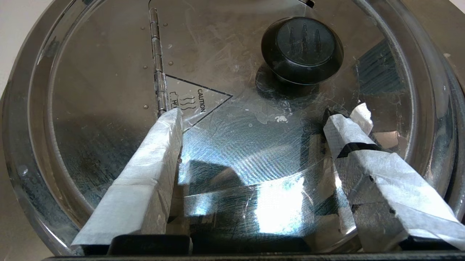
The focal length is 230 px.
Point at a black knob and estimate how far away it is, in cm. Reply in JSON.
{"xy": [302, 50], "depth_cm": 8.5}
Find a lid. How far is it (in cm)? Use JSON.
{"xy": [236, 145], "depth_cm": 9.5}
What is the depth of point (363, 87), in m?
0.104
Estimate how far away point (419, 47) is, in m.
0.103
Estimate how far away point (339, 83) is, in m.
0.104
